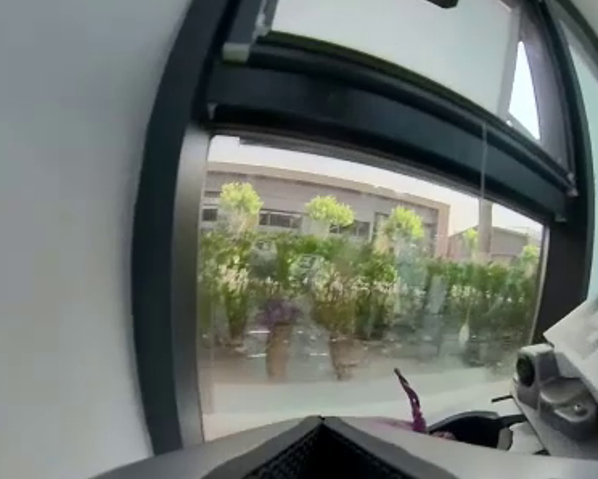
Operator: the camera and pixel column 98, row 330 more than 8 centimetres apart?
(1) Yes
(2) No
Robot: 1
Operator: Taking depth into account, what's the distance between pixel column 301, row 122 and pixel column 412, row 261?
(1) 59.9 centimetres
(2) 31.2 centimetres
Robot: 2
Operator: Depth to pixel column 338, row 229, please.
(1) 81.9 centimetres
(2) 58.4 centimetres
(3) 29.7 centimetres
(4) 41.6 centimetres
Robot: 4
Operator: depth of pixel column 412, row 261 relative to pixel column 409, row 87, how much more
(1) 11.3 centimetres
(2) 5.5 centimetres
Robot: 1
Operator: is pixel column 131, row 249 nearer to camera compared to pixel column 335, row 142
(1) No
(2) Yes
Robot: 2
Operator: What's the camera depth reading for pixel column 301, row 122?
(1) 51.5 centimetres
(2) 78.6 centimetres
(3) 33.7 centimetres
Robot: 3
